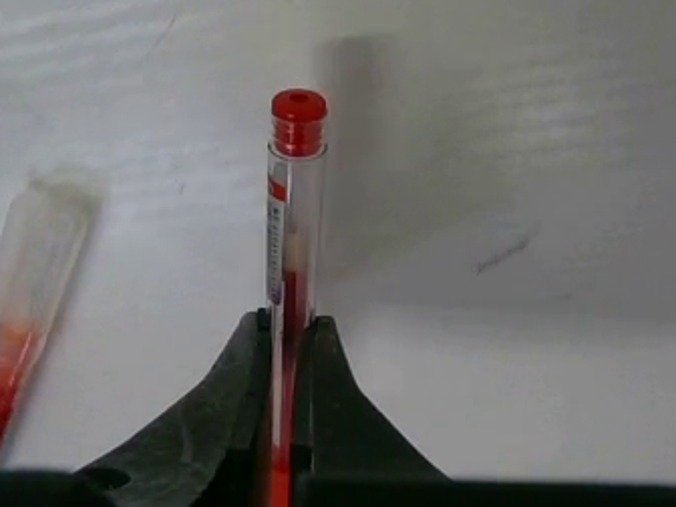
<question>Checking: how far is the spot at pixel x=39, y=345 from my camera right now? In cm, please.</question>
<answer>17.1</answer>
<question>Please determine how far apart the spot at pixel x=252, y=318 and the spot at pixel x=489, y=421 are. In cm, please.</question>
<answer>7.1</answer>
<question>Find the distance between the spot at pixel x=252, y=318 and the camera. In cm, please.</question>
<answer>13.9</answer>
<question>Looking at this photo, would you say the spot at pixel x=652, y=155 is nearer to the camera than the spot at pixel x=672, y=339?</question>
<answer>Yes.</answer>
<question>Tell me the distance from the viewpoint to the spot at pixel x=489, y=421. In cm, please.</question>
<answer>18.2</answer>
